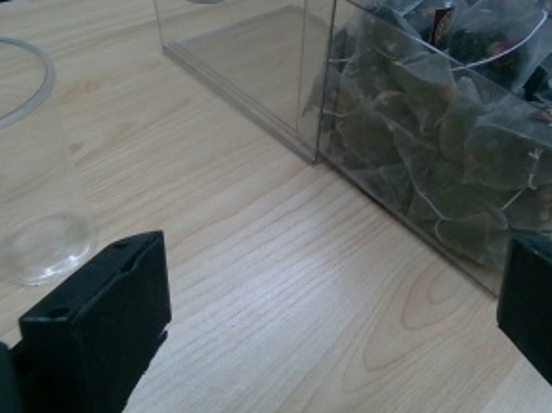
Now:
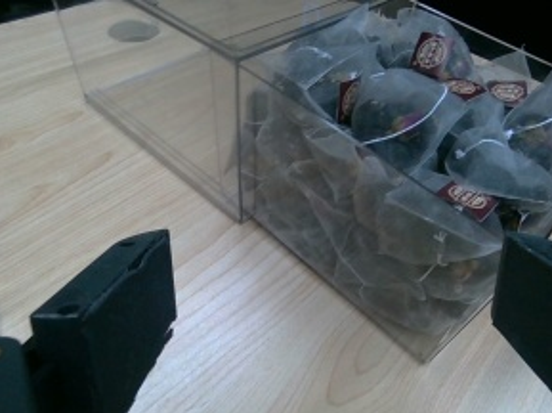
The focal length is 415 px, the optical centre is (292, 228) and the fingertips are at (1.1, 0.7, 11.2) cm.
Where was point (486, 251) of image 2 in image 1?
out of view
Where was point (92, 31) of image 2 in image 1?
out of view
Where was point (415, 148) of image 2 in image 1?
[507, 76]
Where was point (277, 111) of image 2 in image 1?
[366, 46]
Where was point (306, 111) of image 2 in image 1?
[401, 37]
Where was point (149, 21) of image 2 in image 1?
out of view
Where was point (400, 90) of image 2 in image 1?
[495, 18]
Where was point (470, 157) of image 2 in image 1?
out of view
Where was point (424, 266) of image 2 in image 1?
[511, 192]
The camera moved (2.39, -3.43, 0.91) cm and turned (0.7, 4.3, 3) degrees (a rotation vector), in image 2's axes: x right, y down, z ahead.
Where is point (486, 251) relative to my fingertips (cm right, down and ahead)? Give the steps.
In image 1: out of view, so can't triangulate
Estimated depth ≈ 15.1 cm
Right of the camera = (x - centre x) × depth / focal length = (486 - 292) × 15.1 / 415 = 7.1 cm
Down from the camera = (y - centre y) × depth / focal length = (251 - 228) × 15.1 / 415 = 0.8 cm
Offset = (right, down, depth) - fingertips = (7.1, 0.8, 15.1) - (1.1, 0.7, 11.2) = (6.0, 0.1, 3.9) cm
Is that point where the fingertips would close? no
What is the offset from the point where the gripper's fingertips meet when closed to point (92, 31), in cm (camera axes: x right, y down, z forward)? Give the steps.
In image 1: out of view, so can't triangulate
Estimated depth ≈ 25.9 cm
Right of the camera ≈ -12.6 cm
Down from the camera ≈ -12.4 cm
Offset = (right, down, depth) - fingertips = (-12.6, -12.4, 25.9) - (1.1, 0.7, 11.2) = (-13.7, -13.1, 14.7) cm
Is that point where the fingertips would close? no
